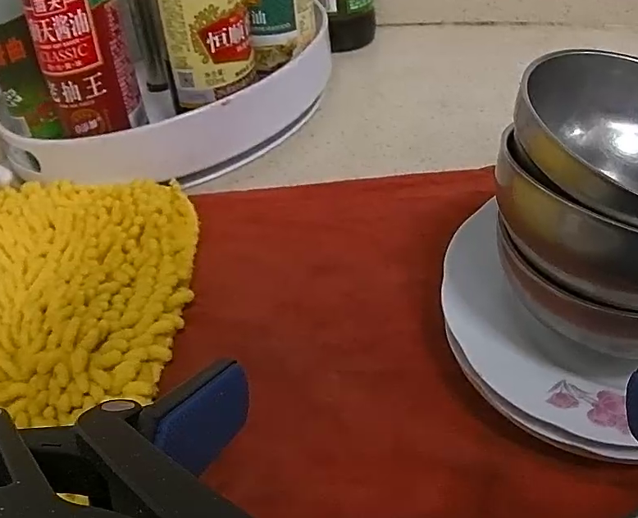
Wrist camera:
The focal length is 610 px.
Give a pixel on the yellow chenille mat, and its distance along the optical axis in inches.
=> (26, 306), 13.3 inches
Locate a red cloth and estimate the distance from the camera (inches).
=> (330, 297), 12.7 inches
